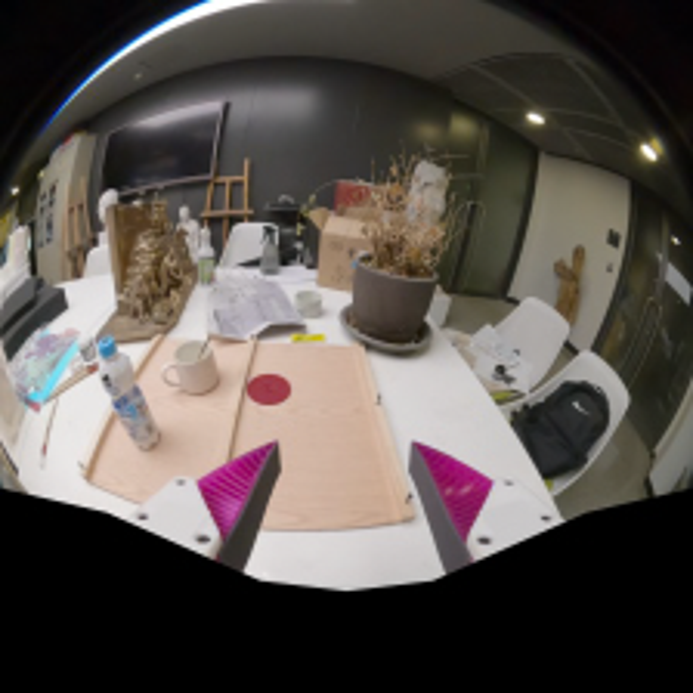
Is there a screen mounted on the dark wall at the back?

Yes, a screen is mounted on the back wall.

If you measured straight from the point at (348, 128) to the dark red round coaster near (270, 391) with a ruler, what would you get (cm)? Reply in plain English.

Looks like 258.8cm.

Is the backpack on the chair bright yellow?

No, the backpack is black.

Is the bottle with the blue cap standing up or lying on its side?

Standing upright

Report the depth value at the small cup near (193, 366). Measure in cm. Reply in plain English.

The depth is 45.2cm.

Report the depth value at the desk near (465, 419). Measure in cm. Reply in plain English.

It's 53.5cm away.

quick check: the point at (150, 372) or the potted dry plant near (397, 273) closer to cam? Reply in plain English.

It's the point at (150, 372).

